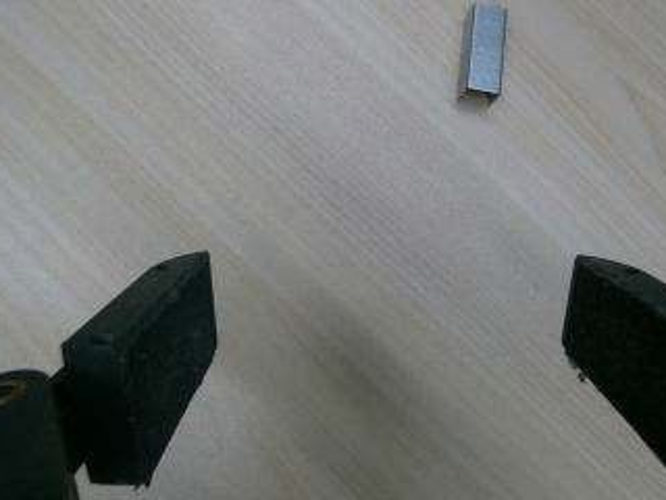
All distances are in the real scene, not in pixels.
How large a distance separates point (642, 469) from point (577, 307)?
10.3cm

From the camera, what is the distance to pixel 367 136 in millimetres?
158

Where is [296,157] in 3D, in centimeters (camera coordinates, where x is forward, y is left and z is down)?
(15.4, 1.2, -3.2)

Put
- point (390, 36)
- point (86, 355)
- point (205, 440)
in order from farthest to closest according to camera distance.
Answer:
point (390, 36) → point (205, 440) → point (86, 355)

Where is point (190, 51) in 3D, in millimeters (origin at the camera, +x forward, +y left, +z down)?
(156, 49, -68)

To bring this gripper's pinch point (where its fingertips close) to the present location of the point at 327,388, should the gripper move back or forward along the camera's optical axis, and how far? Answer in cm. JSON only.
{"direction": "forward", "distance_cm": 3.3}

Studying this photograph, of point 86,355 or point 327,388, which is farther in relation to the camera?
point 327,388

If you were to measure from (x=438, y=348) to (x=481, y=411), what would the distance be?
0.025m

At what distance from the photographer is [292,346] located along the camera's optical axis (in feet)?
0.478

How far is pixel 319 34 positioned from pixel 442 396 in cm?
13.3

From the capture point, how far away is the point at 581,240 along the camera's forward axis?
0.160 m

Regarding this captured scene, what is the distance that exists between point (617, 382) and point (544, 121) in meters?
0.114

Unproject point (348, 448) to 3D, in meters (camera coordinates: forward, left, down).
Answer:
(0.143, -0.005, 0.063)

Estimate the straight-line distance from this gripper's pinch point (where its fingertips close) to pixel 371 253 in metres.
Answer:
0.041

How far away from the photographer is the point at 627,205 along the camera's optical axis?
16.4cm

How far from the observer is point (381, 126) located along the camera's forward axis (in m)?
0.159

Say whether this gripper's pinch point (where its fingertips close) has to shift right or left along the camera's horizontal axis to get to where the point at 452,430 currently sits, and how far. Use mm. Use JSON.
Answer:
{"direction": "right", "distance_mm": 26}

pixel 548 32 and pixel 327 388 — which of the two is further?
pixel 548 32

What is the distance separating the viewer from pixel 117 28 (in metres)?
0.155

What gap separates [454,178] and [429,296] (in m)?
0.043

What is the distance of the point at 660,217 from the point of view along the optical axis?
164 mm

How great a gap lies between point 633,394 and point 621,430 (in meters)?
0.097

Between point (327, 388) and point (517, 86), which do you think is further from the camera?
point (517, 86)

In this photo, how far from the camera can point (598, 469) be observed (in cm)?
15.0

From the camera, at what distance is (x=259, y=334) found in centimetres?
14.5

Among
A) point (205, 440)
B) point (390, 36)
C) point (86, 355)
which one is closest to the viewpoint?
point (86, 355)

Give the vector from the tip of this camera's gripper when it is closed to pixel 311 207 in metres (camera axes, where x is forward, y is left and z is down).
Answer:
(0.041, 0.021, -0.021)
